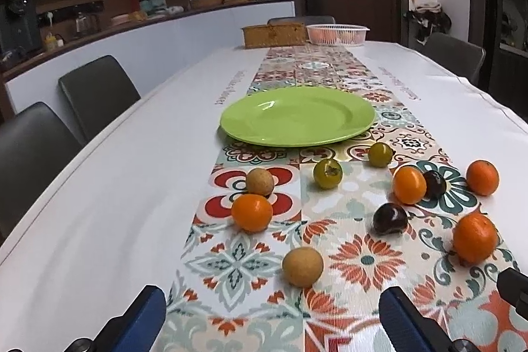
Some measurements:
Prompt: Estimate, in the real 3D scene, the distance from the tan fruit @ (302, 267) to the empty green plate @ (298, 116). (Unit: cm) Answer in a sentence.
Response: The tan fruit @ (302, 267) and the empty green plate @ (298, 116) sit about 27.7 cm from each other.

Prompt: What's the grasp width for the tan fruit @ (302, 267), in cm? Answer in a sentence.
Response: Width-wise, the tan fruit @ (302, 267) comes in at 2.7 cm.

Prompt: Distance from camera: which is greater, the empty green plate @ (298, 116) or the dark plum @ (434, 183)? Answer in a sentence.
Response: Checking the empty green plate @ (298, 116) against the dark plum @ (434, 183), the farther from the camera turns out to be the empty green plate.

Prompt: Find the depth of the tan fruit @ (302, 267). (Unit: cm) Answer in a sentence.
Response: The depth of the tan fruit @ (302, 267) is 17.8 cm.

